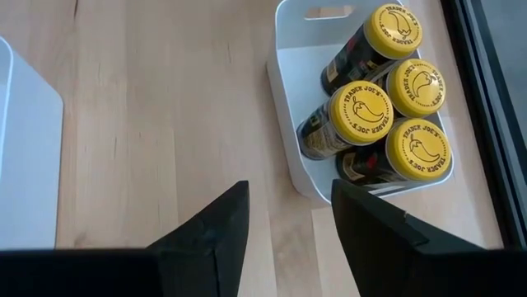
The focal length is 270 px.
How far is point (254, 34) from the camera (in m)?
0.326
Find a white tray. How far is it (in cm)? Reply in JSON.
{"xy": [310, 40], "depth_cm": 31.9}
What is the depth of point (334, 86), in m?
0.300
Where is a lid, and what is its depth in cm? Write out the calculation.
Position in the image: (361, 110)
Edges: (347, 84), (375, 140)
Size in pixels = sqrt((375 - 347)**2 + (140 - 84)**2) = 63 px
Actual size ~ 4.7 cm
Depth = focal length * actual size / size in pixels = 270 * 4.7 / 63 = 20.1 cm
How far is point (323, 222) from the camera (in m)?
0.294
